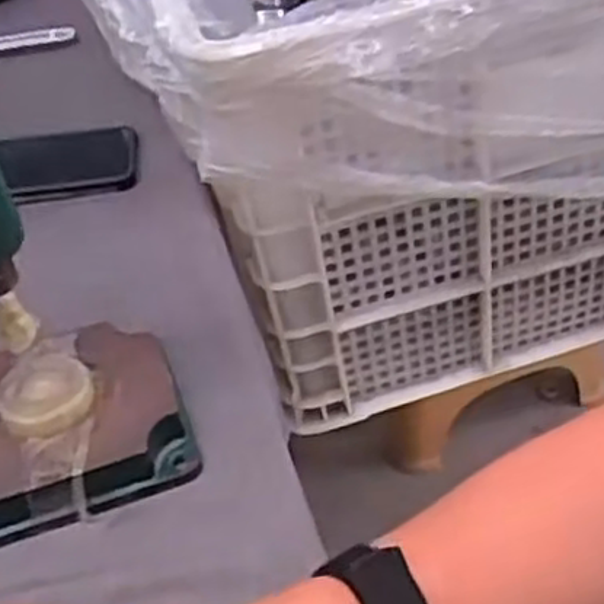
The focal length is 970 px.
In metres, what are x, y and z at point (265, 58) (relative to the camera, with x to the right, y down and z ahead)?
(-0.024, -0.163, 0.661)

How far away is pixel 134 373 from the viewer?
57.9 cm

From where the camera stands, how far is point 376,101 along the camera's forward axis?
2.287 feet

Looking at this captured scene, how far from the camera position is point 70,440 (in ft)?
1.794

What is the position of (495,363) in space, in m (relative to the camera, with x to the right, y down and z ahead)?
(0.193, 0.061, 0.959)

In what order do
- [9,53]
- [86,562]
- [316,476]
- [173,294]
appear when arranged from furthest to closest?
[316,476] → [9,53] → [173,294] → [86,562]

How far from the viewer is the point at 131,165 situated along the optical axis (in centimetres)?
82.4

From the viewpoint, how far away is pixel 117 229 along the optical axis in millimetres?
731

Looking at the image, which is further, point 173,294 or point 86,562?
point 173,294

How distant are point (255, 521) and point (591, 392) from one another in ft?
3.660

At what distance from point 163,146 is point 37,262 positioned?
8.38 inches

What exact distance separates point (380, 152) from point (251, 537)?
0.350 meters

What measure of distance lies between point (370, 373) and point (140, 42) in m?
0.360

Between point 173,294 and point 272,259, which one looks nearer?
point 173,294

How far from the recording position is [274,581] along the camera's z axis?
0.506 meters

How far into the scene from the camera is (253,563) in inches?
20.12

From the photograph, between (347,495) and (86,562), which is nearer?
(86,562)

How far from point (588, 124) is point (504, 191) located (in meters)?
0.087

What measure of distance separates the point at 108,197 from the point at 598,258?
45.7 centimetres

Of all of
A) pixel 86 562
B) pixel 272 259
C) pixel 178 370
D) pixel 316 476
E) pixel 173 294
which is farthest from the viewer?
pixel 316 476

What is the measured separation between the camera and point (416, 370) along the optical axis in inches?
36.92

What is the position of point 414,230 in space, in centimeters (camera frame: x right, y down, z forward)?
(9.6, -6.1, 82.5)

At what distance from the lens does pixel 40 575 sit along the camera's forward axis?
1.700 feet
